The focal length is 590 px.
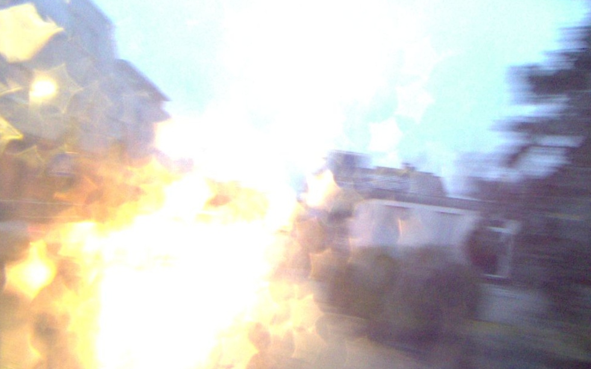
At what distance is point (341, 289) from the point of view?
11927mm

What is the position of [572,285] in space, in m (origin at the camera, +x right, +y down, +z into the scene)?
(3.22, 1.12, 6.67)

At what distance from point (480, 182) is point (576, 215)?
1.64 metres

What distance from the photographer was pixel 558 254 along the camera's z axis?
657 centimetres

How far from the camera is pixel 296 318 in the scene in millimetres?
10025

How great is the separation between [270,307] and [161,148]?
3760 cm

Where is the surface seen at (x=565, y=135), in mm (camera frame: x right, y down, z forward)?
(3253, -559, 7047)

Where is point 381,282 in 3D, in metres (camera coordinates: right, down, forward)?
(1.32, 1.44, 8.94)

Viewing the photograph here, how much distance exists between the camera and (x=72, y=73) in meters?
29.1

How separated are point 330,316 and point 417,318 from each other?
263 centimetres

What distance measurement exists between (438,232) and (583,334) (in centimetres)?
2038

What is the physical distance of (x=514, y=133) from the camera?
771cm

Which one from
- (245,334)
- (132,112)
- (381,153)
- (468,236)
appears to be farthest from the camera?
(132,112)

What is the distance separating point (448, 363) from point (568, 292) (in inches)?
74.3

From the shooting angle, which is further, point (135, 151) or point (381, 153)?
point (135, 151)

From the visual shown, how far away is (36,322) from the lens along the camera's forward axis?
2036cm

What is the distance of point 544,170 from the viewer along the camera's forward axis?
22.7 feet

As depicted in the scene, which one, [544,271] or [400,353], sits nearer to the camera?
[544,271]

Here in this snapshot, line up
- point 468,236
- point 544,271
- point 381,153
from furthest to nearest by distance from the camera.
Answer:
point 468,236
point 381,153
point 544,271

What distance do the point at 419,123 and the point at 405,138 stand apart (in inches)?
16.7

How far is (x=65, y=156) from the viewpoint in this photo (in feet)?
68.2

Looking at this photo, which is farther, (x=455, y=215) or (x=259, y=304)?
(x=455, y=215)

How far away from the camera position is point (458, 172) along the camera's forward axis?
8.12 m
